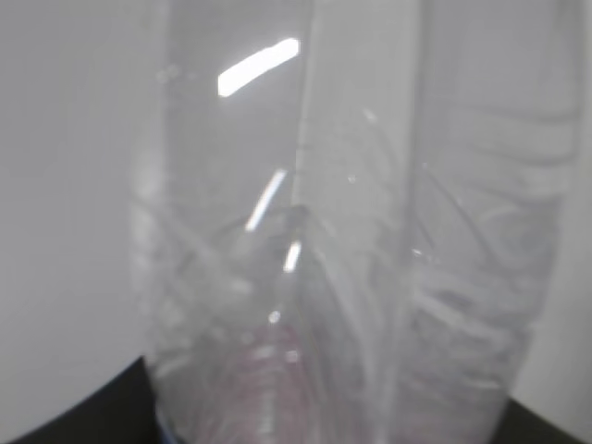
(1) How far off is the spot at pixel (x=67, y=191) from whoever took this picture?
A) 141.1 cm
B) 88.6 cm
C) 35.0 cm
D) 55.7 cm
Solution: C
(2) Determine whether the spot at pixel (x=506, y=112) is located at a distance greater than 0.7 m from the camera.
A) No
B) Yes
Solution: A
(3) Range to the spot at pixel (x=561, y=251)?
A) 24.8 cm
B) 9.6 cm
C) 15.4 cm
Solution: A
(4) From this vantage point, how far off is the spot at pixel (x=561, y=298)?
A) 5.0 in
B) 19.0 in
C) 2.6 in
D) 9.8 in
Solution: D
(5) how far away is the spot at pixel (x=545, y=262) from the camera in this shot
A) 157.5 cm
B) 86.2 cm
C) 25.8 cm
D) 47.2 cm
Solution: C
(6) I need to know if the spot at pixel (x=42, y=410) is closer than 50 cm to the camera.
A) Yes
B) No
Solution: A
